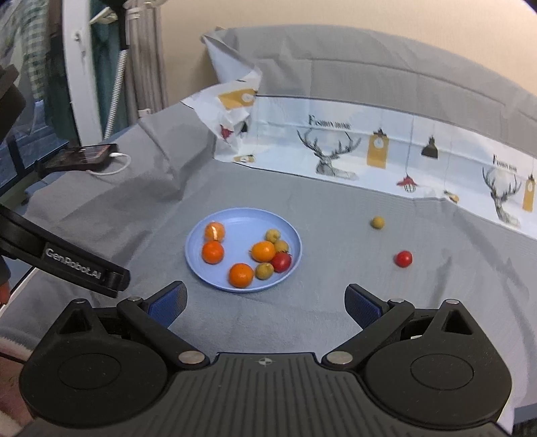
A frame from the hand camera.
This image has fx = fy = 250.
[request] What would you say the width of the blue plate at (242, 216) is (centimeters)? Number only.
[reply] 19.4
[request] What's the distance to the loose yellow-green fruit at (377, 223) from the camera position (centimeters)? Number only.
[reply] 48.8
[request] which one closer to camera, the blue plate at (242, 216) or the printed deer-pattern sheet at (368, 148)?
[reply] blue plate
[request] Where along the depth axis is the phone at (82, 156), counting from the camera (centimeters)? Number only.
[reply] 36.1
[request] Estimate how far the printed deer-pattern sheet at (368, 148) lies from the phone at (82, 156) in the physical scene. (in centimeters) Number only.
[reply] 72.9
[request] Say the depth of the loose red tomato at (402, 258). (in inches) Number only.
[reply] 16.0
